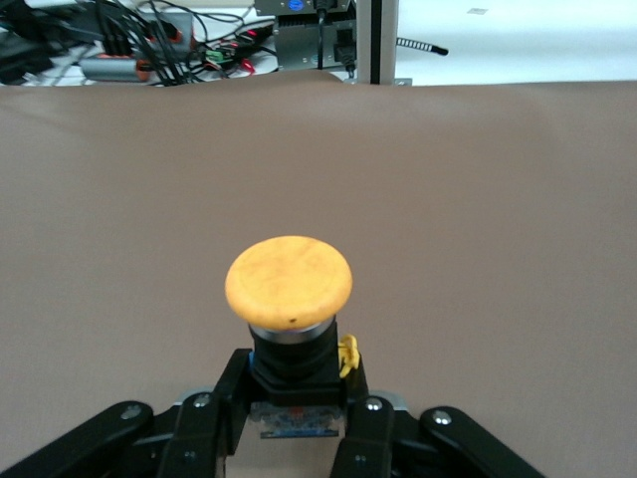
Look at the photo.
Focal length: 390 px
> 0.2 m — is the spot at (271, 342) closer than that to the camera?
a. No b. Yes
b
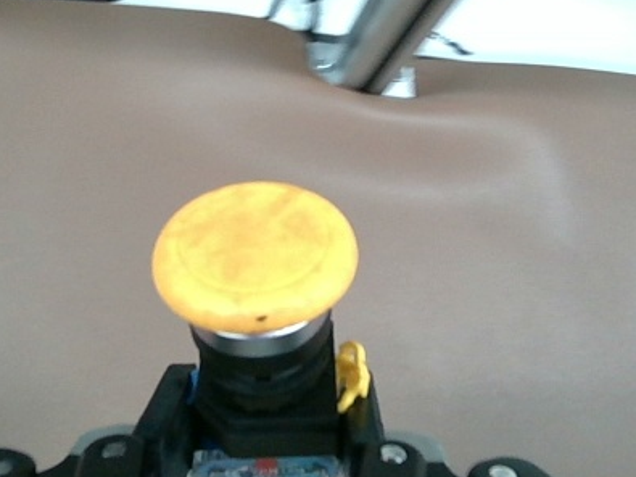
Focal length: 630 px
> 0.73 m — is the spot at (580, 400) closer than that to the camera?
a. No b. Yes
b
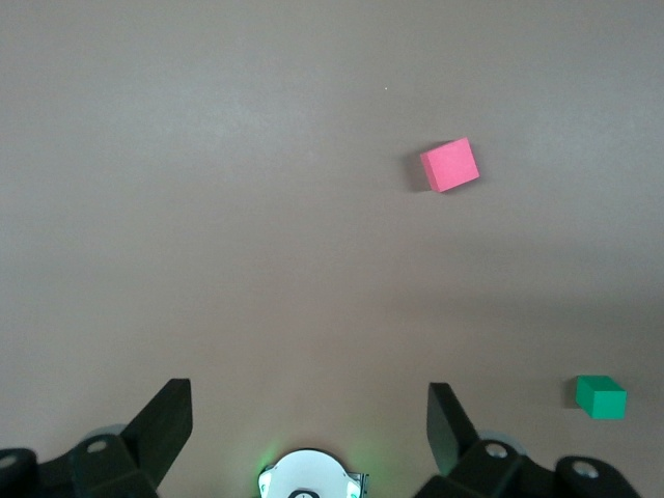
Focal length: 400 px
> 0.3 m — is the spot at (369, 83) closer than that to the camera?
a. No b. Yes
a
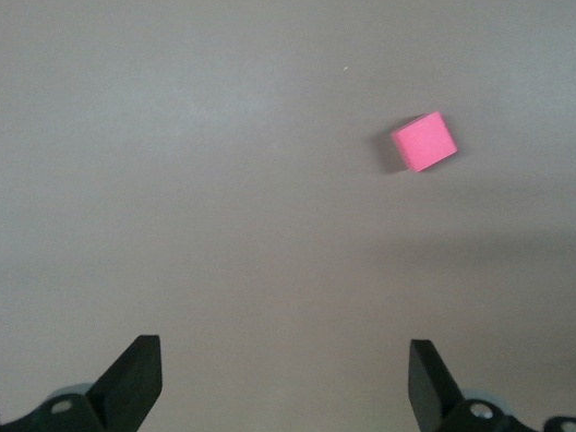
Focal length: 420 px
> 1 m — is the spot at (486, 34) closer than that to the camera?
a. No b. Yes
b
